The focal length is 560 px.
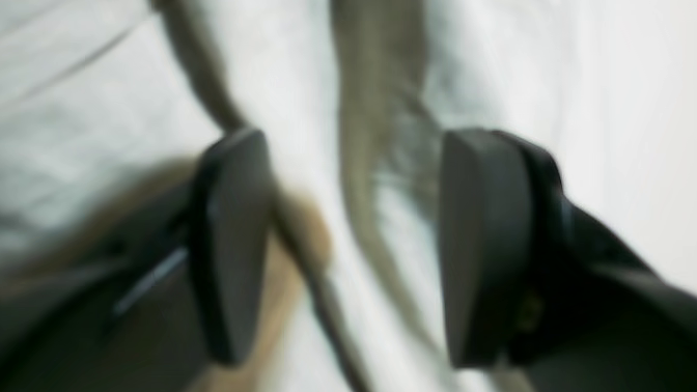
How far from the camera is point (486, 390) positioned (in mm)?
188

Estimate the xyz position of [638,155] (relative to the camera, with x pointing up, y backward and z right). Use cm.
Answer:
(2.2, -29.7, 15.5)

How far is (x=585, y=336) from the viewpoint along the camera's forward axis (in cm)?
7.8

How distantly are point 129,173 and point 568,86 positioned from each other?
18.9 centimetres

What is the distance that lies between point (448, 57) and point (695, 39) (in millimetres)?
302

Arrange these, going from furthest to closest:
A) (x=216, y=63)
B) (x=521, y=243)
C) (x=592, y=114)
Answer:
1. (x=592, y=114)
2. (x=216, y=63)
3. (x=521, y=243)

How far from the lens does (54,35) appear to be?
104mm

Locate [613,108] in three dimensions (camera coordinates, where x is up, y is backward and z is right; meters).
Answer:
(0.043, -0.275, 0.131)

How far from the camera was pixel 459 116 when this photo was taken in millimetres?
147

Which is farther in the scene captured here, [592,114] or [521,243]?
[592,114]

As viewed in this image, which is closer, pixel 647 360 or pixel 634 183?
pixel 647 360

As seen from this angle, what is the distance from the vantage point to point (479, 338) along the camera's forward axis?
3.70 inches

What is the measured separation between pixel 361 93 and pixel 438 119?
21 mm

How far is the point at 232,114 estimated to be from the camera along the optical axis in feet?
0.428

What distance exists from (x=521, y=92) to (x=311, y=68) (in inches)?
3.87

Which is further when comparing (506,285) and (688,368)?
(506,285)

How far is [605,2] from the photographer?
266 millimetres

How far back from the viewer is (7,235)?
99mm

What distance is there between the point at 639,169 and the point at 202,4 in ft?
0.846

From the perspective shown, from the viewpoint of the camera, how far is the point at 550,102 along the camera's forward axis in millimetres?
223

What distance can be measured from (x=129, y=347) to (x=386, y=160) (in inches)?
3.58

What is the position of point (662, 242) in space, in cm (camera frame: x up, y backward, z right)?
(-2.7, -32.5, 18.4)

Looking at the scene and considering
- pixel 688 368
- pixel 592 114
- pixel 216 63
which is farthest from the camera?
pixel 592 114
